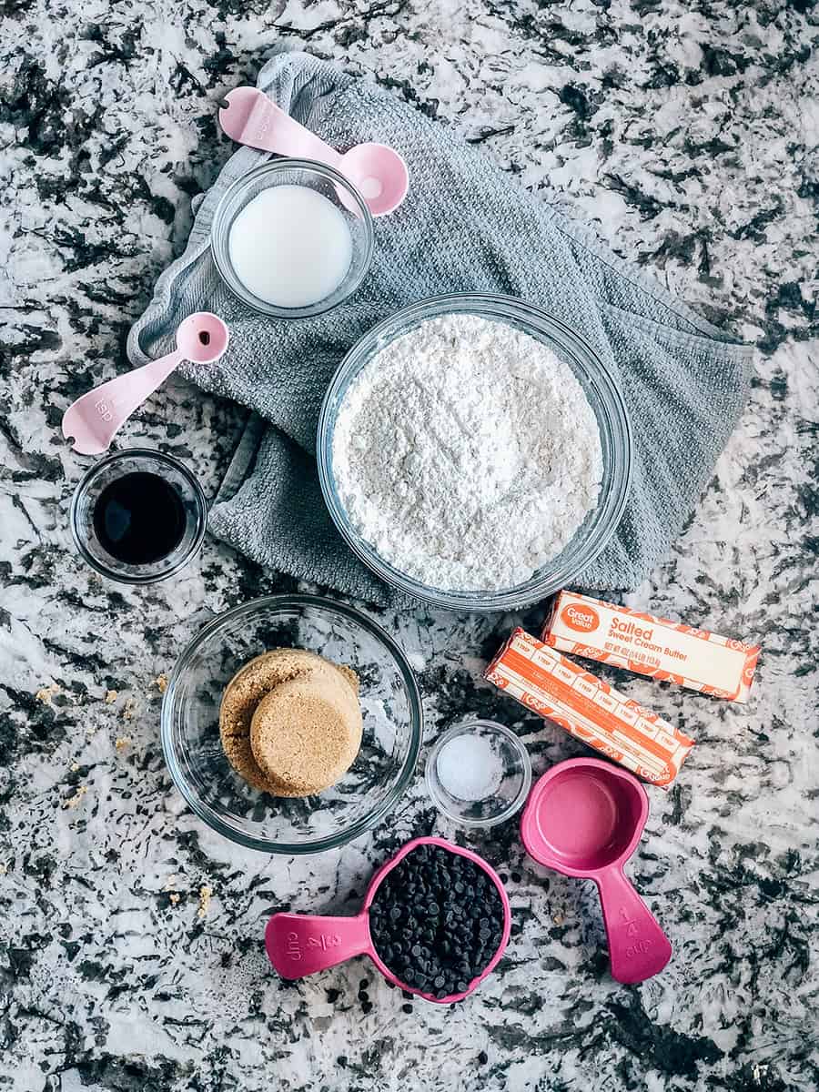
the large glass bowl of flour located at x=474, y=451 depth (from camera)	75.1 cm
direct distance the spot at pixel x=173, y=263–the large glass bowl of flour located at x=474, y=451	20.3 cm
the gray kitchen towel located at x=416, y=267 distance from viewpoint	80.1 cm
